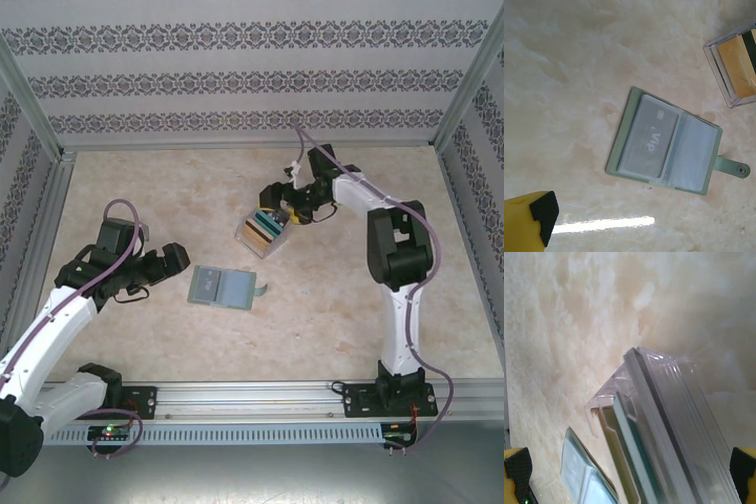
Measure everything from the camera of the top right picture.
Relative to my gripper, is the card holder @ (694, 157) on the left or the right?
Right, judging by the image.
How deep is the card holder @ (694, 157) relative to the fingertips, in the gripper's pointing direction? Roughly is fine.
About 0.17 m.
